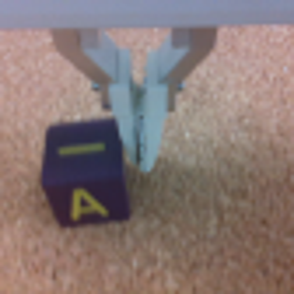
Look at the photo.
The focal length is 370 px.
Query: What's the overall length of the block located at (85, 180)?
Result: 1.8 inches
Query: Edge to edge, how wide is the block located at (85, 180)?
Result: 1.2 inches
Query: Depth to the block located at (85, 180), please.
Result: 6.0 inches
